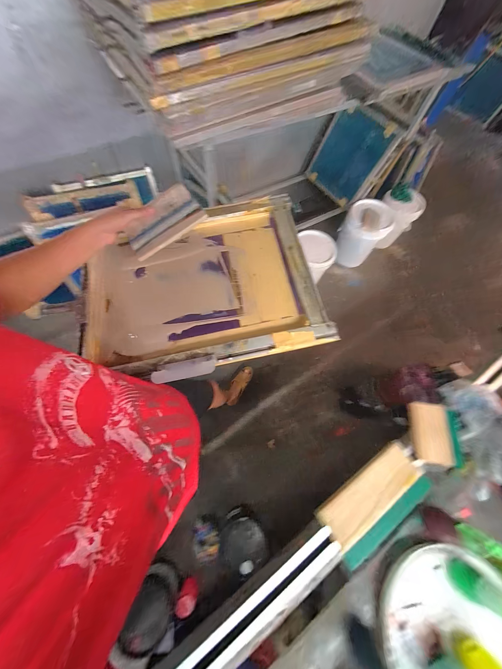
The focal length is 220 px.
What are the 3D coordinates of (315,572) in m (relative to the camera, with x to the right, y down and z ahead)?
(0.141, 0.520, 0.483)

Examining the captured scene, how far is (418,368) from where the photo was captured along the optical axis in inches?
48.98

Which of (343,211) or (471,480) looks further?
(343,211)

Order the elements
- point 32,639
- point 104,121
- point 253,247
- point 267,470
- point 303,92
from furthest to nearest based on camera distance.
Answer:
point 267,470 > point 104,121 > point 303,92 > point 253,247 > point 32,639

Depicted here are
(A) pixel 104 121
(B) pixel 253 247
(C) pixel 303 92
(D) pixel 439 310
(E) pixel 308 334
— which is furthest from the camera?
(D) pixel 439 310

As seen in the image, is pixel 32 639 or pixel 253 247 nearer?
pixel 32 639

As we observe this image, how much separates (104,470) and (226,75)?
998 mm

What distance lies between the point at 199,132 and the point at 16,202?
0.922m

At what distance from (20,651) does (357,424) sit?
1498mm

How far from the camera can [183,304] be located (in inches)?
20.50

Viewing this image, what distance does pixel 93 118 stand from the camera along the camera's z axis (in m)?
0.928

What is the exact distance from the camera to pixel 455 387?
2.035 ft

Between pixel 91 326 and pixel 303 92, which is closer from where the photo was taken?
pixel 91 326

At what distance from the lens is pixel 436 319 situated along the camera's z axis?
1.651 metres

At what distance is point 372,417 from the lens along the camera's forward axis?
136.9 centimetres

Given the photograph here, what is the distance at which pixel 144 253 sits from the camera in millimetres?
504

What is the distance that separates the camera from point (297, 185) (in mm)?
1862

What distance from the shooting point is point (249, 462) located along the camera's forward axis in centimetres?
129.1

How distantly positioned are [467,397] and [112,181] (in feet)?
5.607

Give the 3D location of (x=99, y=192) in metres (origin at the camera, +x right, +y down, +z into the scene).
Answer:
(-0.774, -0.727, 1.132)

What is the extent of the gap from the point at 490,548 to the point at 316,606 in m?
0.381

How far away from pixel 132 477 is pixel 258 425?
1.258m

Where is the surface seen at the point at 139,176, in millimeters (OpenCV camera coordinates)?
(-606, -862, 1205)
